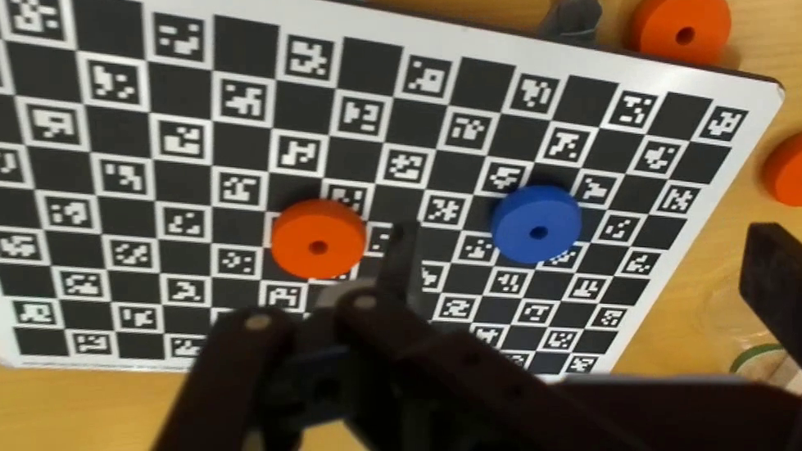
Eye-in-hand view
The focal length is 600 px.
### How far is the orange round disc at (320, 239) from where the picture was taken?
23.5 cm.

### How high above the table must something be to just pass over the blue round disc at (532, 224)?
2.6 cm.

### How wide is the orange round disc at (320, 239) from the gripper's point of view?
3.6 cm.

